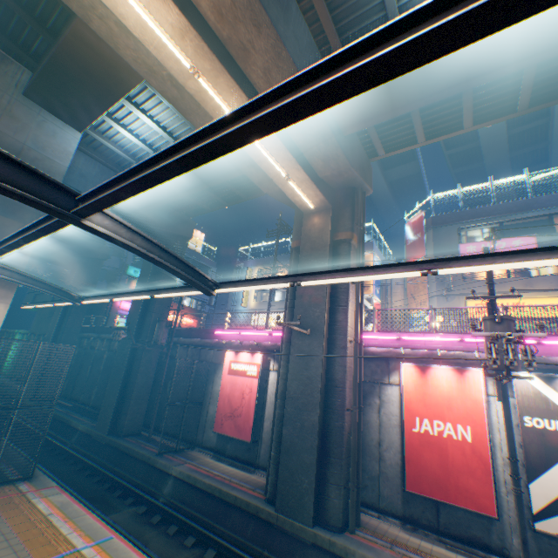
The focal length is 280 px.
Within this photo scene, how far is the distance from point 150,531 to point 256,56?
16168 millimetres

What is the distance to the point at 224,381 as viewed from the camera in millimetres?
15969

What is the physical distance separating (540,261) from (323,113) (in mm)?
8227

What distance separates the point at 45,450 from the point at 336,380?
1846cm

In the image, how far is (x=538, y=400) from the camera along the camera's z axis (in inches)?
347

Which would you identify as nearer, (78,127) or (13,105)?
(13,105)

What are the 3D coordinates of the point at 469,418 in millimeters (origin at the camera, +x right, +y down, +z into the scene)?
(6551, 4812, 9594)

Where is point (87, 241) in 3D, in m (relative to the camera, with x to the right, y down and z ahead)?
(-19.24, -3.81, 28.05)

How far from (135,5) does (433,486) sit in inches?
636

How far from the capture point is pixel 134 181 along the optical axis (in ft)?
10.9

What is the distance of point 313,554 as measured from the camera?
29.5ft

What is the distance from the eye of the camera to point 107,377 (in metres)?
23.9

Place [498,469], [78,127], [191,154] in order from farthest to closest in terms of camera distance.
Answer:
[78,127]
[498,469]
[191,154]

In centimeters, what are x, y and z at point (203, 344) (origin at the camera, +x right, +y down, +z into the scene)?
(-501, 437, 1853)

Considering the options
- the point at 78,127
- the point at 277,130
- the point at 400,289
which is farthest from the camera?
the point at 400,289

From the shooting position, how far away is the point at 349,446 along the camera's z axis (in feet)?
34.6

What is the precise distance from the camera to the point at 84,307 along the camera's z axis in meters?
27.9

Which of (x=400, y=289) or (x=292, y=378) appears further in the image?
(x=400, y=289)

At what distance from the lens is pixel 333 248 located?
1286cm

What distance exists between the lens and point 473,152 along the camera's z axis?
3156 centimetres

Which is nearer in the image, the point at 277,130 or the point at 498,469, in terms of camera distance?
the point at 277,130

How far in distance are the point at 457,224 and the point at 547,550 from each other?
2022cm

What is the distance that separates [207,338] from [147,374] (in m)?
4.51
